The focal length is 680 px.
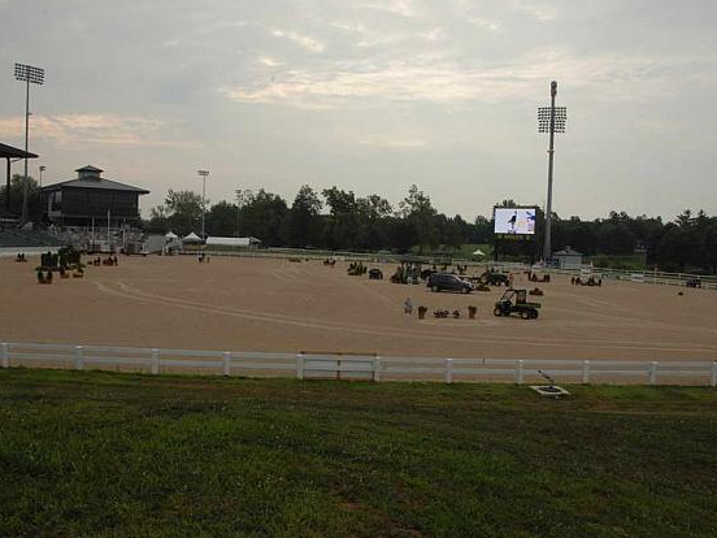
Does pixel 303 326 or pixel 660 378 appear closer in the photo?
pixel 660 378

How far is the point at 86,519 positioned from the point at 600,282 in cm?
5994

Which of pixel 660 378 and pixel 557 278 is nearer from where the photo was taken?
pixel 660 378

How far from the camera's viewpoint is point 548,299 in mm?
45553

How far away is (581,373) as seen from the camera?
1795 centimetres

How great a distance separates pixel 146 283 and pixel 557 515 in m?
41.4

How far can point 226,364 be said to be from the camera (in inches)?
683

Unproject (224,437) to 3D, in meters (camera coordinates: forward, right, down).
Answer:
(8.46, -1.67, 2.09)

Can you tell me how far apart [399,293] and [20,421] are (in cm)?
3809

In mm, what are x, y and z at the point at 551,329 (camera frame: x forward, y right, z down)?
(29772, 8478, 2658)

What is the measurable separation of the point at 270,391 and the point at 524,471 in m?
7.56

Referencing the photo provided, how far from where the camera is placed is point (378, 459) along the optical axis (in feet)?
27.5

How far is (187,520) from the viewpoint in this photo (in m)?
6.24

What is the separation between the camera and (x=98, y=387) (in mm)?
14462

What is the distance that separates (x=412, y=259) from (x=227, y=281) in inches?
1132

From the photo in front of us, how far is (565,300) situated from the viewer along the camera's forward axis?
44820mm

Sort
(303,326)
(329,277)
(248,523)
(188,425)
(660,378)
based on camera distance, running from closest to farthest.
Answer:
(248,523), (188,425), (660,378), (303,326), (329,277)

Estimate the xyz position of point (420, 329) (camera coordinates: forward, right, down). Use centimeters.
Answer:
(2805, 255, 250)

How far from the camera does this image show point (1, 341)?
20.6m

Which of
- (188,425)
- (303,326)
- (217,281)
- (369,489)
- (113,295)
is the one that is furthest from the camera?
(217,281)

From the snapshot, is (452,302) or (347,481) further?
(452,302)

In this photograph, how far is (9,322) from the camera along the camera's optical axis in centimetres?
2485

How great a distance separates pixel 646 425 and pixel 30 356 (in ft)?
46.6
